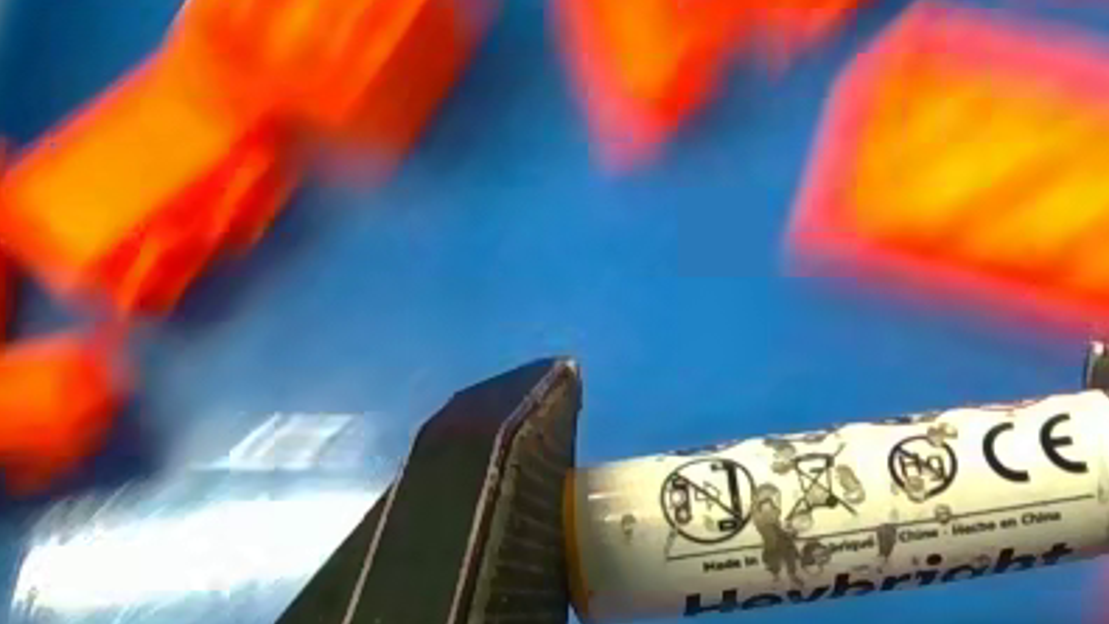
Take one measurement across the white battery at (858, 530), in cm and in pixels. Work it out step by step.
True size ≈ 1.4 cm
Edges: (843, 427), (867, 590)
Size in the image = √((867 - 843)² + (590 - 427)²) = 165 px
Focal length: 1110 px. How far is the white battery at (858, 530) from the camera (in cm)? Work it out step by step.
Distance from the camera = focal length × true size / size in the image = 1110 × 1.4 / 165 = 9.4 cm
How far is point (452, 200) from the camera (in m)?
0.165
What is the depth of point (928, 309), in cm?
15.6
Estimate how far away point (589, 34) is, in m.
0.168
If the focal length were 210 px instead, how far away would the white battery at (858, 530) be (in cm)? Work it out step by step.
Distance from the camera = focal length × true size / size in the image = 210 × 1.4 / 165 = 1.8 cm
